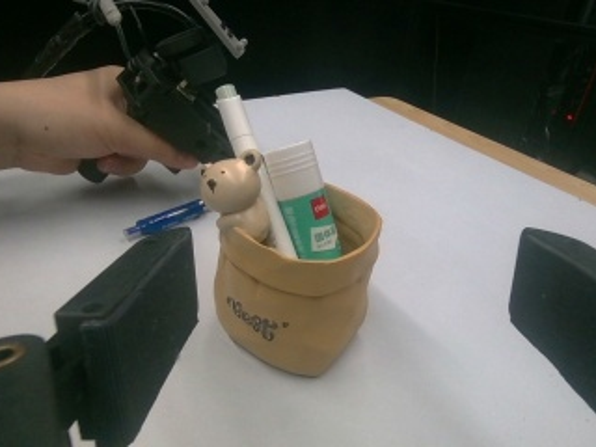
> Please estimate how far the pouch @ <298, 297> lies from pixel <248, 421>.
~65 millimeters
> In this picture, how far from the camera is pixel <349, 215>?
~214 millimeters
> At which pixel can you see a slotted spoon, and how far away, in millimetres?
I can't find the slotted spoon in this picture.
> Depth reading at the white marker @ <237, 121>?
~203 millimeters
